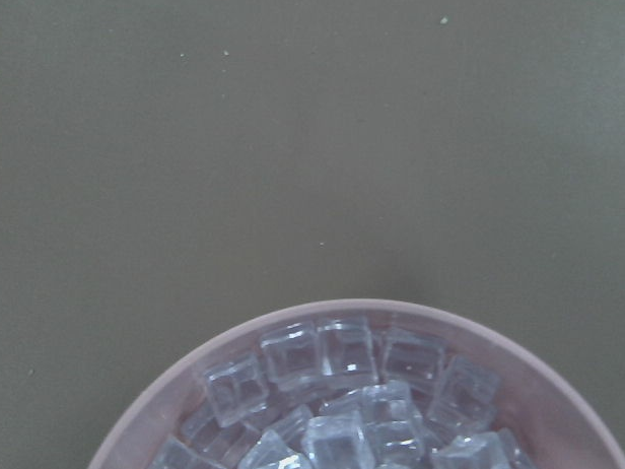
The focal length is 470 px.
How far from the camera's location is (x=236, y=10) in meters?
0.268

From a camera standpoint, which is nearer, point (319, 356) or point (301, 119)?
point (319, 356)

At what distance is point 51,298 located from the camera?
249 millimetres

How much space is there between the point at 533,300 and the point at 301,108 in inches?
6.48

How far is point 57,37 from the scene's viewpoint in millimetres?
264

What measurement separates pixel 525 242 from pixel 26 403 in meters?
0.278

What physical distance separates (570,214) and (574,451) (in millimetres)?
135

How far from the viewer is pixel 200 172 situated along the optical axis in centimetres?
25.8

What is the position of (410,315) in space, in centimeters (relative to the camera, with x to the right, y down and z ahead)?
(3.5, 2.9, 16.7)

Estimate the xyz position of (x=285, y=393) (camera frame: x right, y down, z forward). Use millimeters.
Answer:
(-10, 62, 183)

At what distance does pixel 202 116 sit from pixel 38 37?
0.341 feet

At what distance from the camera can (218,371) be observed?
176 mm

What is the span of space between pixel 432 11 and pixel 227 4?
0.385ft

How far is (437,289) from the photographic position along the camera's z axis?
25.5 centimetres

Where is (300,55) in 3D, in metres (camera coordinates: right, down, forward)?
(-0.007, -0.101, 0.266)

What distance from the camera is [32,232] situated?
0.252 meters

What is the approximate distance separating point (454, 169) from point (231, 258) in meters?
0.132

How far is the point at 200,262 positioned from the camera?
0.830 ft

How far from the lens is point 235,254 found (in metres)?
0.254

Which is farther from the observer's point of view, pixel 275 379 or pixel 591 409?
pixel 591 409

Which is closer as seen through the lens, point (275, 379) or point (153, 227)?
point (275, 379)
